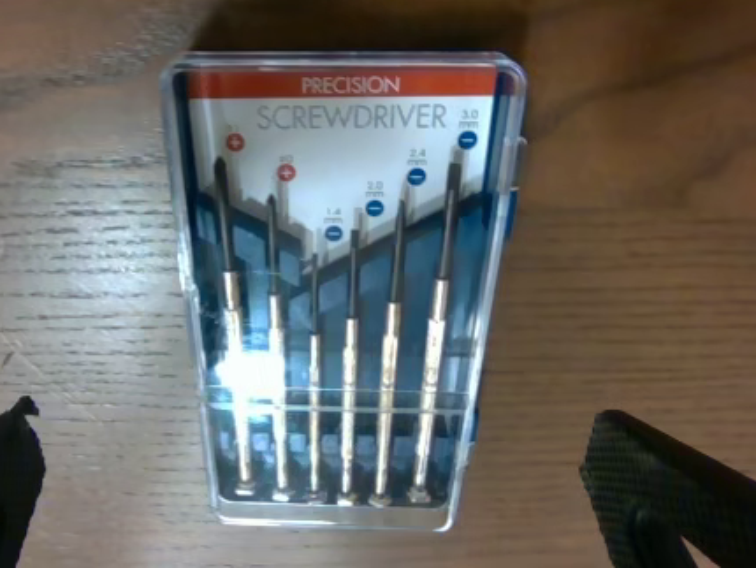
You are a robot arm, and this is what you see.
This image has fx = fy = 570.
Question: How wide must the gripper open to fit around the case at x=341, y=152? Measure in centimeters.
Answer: 7.3 centimeters

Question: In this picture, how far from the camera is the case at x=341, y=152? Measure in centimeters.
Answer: 12.7 centimeters

